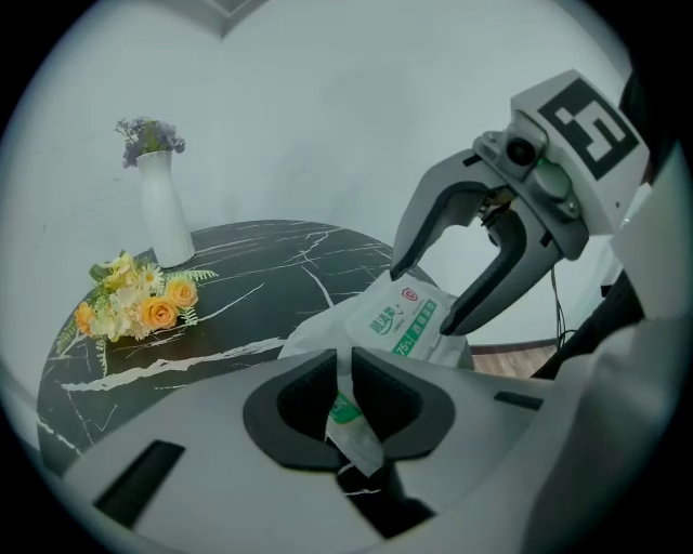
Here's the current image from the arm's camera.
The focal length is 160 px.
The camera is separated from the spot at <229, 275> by 24.9cm.
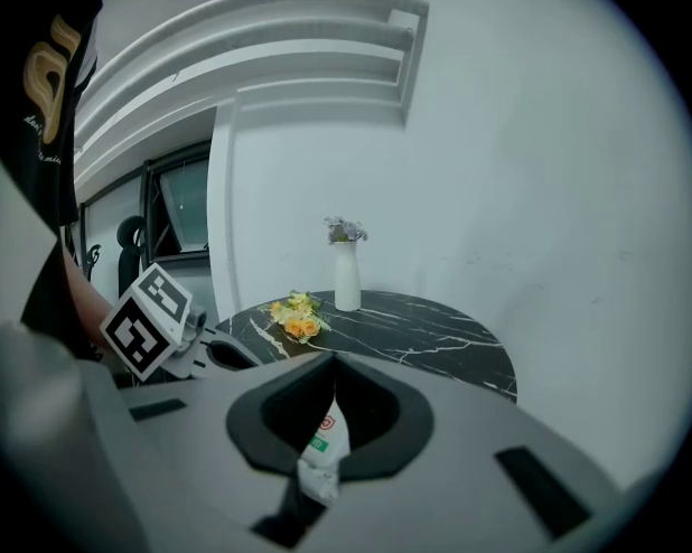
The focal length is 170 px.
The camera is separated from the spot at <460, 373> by 25.5cm.
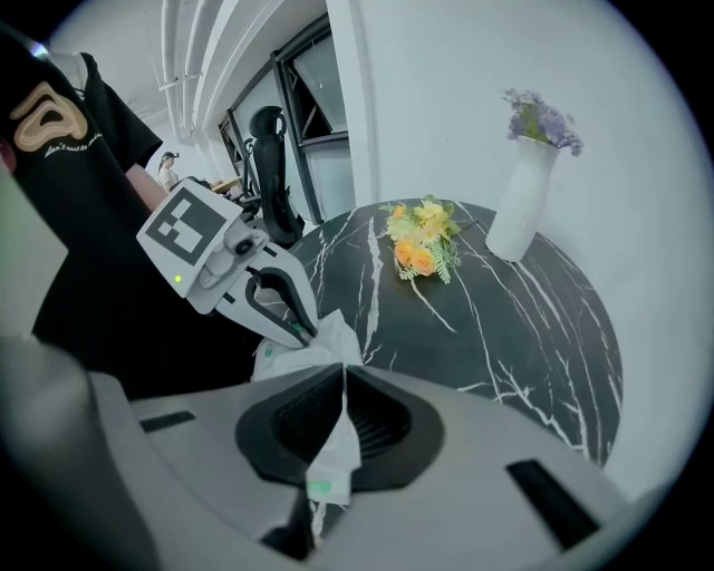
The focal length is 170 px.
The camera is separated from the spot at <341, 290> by 28.7cm.
